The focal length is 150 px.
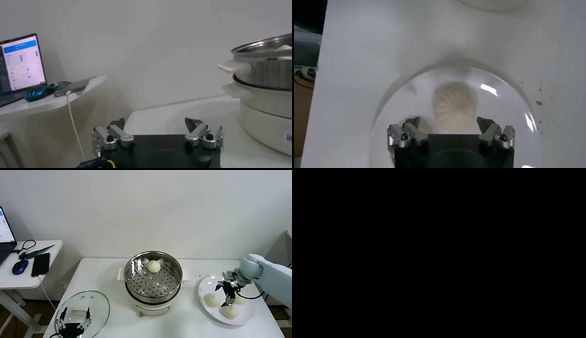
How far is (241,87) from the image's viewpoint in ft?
1.146

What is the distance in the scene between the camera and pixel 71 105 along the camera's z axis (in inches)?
32.20

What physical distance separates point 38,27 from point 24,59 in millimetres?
177

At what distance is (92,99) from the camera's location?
787mm

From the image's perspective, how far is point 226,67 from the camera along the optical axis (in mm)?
343

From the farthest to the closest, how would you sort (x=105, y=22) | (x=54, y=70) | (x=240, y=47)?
(x=54, y=70), (x=105, y=22), (x=240, y=47)

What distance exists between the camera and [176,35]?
63.9 centimetres

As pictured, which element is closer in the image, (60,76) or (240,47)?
(240,47)

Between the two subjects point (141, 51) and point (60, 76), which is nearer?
point (141, 51)

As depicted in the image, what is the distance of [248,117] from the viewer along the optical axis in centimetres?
36.2

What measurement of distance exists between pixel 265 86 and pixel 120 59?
562 mm

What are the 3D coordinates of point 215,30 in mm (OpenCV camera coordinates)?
(279, -225, 609)

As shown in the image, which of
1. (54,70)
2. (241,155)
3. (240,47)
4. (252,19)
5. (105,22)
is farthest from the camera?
(54,70)

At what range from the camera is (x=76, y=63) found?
749 millimetres

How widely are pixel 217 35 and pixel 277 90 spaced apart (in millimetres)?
407

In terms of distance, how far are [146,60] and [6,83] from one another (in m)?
0.657

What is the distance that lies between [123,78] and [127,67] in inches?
2.15

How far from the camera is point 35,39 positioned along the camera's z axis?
672 millimetres

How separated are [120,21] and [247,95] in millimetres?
566

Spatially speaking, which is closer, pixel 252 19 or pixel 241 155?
pixel 241 155

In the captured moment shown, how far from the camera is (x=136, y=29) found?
66.0 cm

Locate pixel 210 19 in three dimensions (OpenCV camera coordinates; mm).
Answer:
(253, -266, 601)

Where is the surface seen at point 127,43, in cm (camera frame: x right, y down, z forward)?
(-9.3, -19.2, 68.2)
